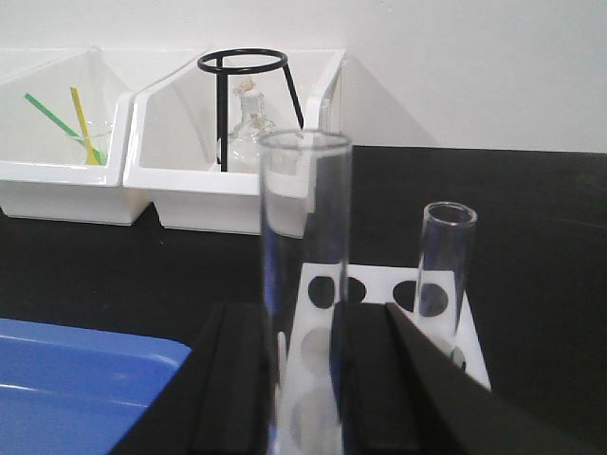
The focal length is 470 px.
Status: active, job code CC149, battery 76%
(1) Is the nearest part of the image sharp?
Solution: No, the dark gripper fingers at the bottom are blurry, while things farther back look clearer.
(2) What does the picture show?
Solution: It shows a gripper holding a clear tube near a white holder with holes, with a blue tray and white bins around it on a black surface.
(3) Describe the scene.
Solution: A dark gripper holds a clear tube above a black surface, in front of a white holder with round holes and another clear tube. A blue tray is at the lower left. Two white bins stand at the back, one with green and yellow items and the other with clear glassware and a black ring-shaped stand.
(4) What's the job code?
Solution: The job code is CC149.
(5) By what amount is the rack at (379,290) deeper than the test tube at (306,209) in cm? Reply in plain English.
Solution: The rack at (379,290) is 10.0 cm farther back.
